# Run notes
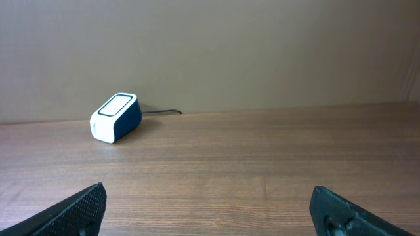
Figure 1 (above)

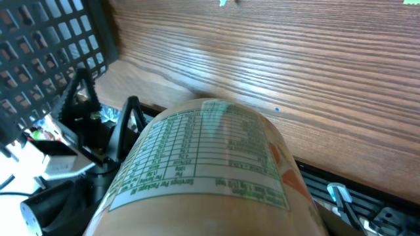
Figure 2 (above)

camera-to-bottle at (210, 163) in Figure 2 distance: 6.4 cm
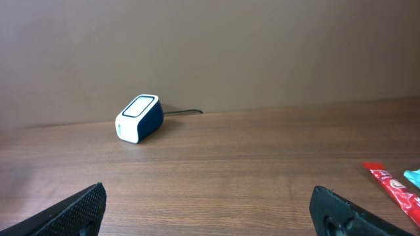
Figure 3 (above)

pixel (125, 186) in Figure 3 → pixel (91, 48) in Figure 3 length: 42.6 cm
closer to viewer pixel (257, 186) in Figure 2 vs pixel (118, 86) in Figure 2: Pixel (257, 186) in Figure 2
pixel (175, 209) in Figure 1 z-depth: 32.1 cm
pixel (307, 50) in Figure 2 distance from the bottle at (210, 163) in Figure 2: 25.1 cm
